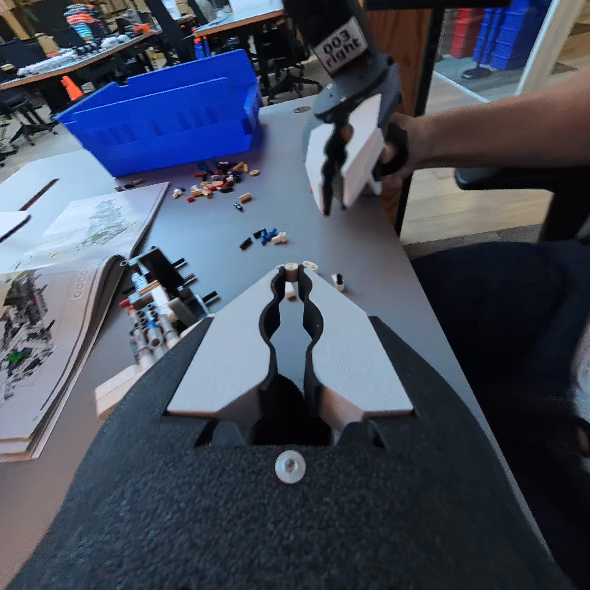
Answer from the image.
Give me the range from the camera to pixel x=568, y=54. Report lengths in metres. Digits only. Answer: 2.297
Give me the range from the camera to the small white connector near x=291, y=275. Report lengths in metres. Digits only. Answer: 0.139
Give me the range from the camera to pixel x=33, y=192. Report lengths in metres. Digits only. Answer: 0.495
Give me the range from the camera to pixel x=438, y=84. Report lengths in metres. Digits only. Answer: 2.522
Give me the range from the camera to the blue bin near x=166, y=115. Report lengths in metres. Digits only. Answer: 0.380
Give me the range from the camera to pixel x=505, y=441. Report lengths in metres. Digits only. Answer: 0.223
